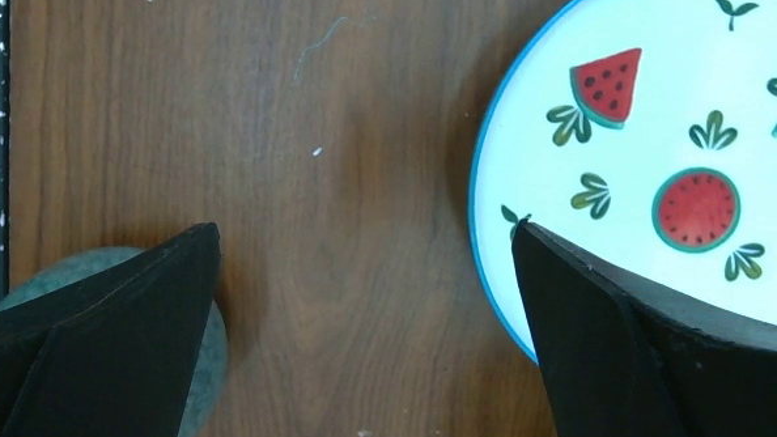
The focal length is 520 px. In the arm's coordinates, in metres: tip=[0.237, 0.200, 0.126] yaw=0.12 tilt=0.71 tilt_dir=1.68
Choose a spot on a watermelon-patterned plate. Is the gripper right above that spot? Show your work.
Watermelon-patterned plate: pixel (629, 127)
Going straight down, the gripper lands at: (366, 167)
Gap right in the picture ~ 0.118 m
Gap up in the picture ~ 0.023 m
Picture right, in the arm's axes = (cos(yaw), sin(yaw)) = (cos(0.12), sin(0.12)) = (0.993, 0.120)
Picture up, in the arm's axes = (-sin(yaw), cos(yaw)) = (-0.120, 0.993)
Move = gap right * picture right + gap up * picture up = 0.118 * (0.993, 0.120) + 0.023 * (-0.120, 0.993) = (0.114, 0.037) m
New position = tip + move = (0.237, 0.200) + (0.114, 0.037) = (0.351, 0.237) m
Distance to move = sqrt(0.114**2 + 0.037**2) = 0.120 m
Lined up (within 0.02 m)? 0.120 >= 0.02, so no
